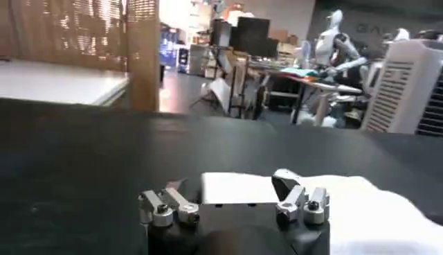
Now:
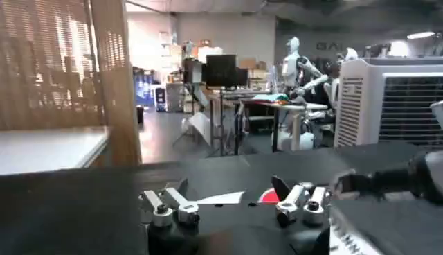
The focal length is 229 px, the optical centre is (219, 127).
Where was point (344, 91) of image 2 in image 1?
[386, 75]
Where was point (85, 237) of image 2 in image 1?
[93, 172]
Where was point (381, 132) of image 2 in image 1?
[419, 127]
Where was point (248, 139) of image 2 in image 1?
[266, 114]
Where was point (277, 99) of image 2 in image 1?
[306, 75]
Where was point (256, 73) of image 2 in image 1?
[285, 47]
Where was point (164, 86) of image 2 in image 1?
[188, 47]
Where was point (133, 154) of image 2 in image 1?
[151, 106]
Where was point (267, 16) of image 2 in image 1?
out of view
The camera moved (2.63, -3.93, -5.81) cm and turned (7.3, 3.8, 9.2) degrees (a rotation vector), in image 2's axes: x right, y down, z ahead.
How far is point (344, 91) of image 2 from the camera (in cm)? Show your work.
Match in image 1: (386, 75)
Lens distortion: small
Without the rotation = (386, 75) rotated by (-7.3, -3.8, -9.2) degrees = (353, 84)
Disparity in x = 353 - 344 = 9 px, too small to triangulate
Depth ≈ 163.2 cm
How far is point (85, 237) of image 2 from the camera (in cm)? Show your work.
Match in image 1: (93, 172)
Lens distortion: small
Without the rotation = (93, 172) rotated by (-7.3, -3.8, -9.2) degrees = (79, 228)
Disparity in y = 228 - 237 = -9 px, too small to triangulate
Depth ≈ 36.0 cm
